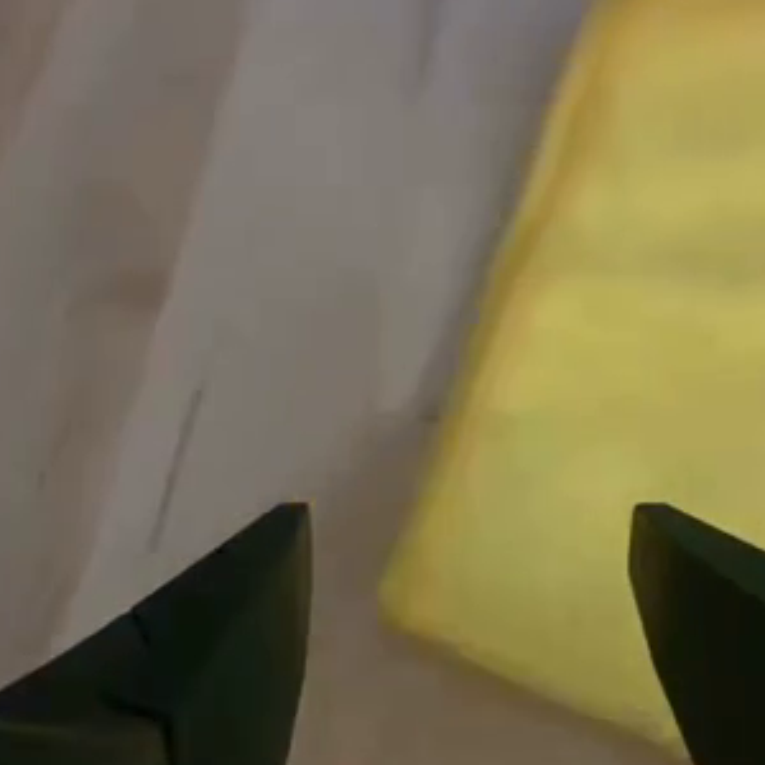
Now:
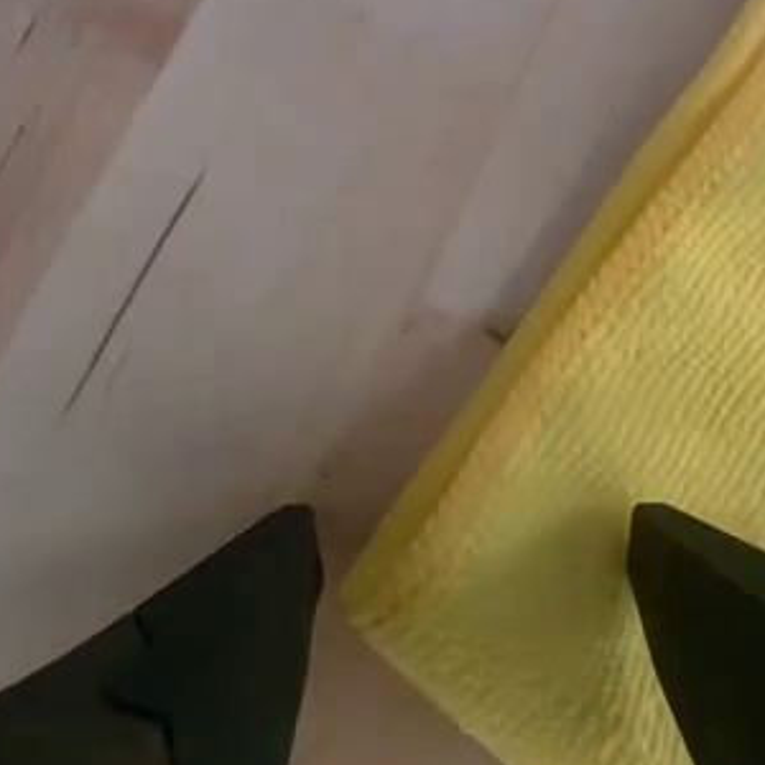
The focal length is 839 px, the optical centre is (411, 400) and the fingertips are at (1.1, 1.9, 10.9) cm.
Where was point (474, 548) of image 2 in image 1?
[463, 551]
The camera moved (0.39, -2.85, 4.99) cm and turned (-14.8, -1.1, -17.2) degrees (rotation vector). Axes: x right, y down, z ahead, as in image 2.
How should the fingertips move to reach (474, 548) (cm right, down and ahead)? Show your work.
Match in image 1: (463, 551)
Lens distortion: small
With the camera's turn undone = (463, 551) rotated by (14.8, 1.1, 17.2) degrees = (464, 347)
Shift in y = 347 - 548 = -201 px
Pixels from centre = 347 - 400 = -53 px
Depth = (focal length * move down - pixels from centre * move ahead) / shift = (839 * (-2.85) - (-53) * 4.99) / (-201) = (-2391.15 - (-264.47)) / (-201) = -2126.68 / (-201) = 10.6 cm
Right of the camera = (x - centre x) * depth / focal length = (474 - 411) * 10.6 / 839 = 0.8 cm
Down from the camera = (y - centre y) * depth / focal length = (548 - 400) * 10.6 / 839 = 1.9 cm
From the fingertips = (right, down, depth) - fingertips = (0.8, 1.9, 10.6) - (1.1, 1.9, 10.9) = (-0.3, 0.0, -0.3) cm
Between the fingers? yes
